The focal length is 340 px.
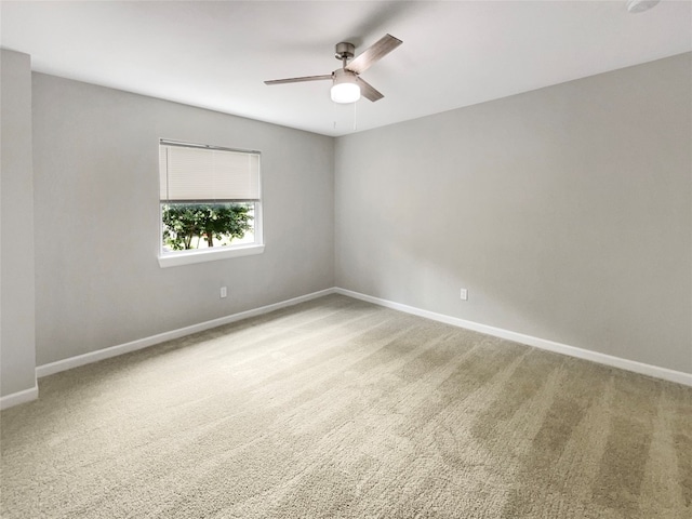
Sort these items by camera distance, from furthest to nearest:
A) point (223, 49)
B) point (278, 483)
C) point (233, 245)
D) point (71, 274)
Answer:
point (233, 245) > point (71, 274) > point (223, 49) > point (278, 483)

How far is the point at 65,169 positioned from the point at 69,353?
158cm

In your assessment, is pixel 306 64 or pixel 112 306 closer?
pixel 306 64

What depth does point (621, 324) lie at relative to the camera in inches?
114

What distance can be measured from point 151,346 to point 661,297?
15.1 feet

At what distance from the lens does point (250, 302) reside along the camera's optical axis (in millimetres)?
4352

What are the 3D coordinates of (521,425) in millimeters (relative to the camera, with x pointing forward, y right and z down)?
(2180, 1139, 1076)

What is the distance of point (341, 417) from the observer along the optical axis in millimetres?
2258

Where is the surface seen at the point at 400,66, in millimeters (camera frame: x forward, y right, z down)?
(2637, 428, -1513)

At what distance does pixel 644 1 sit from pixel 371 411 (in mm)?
2824

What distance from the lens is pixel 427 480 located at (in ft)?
5.68

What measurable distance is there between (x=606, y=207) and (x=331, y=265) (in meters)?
3.59

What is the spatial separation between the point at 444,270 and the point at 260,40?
301cm

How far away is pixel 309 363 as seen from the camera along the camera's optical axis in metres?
3.04

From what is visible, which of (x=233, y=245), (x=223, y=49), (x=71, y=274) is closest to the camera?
(x=223, y=49)

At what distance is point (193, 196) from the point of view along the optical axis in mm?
3707

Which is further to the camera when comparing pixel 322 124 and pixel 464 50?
pixel 322 124

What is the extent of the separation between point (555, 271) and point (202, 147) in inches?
154

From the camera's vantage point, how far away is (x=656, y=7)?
192 centimetres

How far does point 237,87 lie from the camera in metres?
3.05

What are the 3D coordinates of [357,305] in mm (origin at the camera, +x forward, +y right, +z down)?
(4824, 163, 659)

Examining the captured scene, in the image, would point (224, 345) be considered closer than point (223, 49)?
No

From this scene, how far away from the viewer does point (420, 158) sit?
4.19 meters
